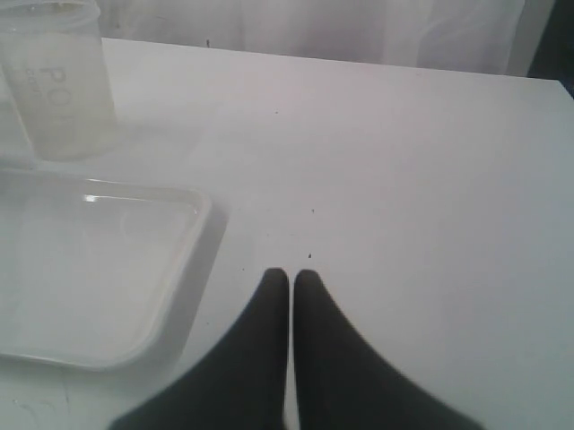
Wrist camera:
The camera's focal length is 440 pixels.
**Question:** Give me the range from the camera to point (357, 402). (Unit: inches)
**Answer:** 2.4 inches.

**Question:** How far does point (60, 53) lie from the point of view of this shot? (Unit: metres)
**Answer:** 0.396 metres.

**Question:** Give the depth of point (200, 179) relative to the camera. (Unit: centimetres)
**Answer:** 43.7 centimetres.

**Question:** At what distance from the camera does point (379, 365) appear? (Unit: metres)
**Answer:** 0.074 metres.

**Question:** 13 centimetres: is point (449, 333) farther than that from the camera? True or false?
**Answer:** True.

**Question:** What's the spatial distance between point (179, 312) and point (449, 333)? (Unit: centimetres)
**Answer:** 18.2 centimetres.

